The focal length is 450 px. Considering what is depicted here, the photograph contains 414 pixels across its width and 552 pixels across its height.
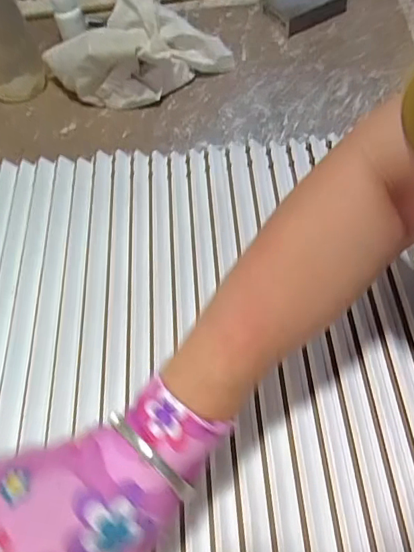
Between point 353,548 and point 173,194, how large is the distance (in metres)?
0.365

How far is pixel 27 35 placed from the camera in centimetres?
61.9

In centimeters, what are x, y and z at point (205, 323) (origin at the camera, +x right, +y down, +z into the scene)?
(-0.1, 2.9, 26.9)

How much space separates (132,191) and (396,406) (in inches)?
13.00

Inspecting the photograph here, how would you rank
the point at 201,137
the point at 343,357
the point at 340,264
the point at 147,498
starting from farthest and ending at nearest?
the point at 201,137 > the point at 343,357 > the point at 340,264 > the point at 147,498

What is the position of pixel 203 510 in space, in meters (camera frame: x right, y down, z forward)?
(-0.002, 0.160, 0.296)

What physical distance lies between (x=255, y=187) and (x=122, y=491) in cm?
33.3

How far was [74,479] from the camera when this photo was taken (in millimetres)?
230

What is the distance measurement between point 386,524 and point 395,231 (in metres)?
0.194

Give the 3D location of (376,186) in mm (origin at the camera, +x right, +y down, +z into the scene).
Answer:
(92, -48, 248)

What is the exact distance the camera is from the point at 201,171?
1.601 ft

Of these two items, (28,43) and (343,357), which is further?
(28,43)

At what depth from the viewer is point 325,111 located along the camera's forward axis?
1.853ft

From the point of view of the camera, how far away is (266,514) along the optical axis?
0.966ft

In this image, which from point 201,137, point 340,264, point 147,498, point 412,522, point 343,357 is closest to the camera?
point 147,498

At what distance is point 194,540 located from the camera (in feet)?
0.937

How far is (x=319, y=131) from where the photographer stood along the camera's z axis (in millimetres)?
543

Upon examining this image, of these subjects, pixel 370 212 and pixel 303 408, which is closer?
pixel 370 212

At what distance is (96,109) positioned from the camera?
612mm

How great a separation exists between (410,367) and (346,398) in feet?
0.185

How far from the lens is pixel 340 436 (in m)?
0.322

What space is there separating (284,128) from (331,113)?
6.1 centimetres
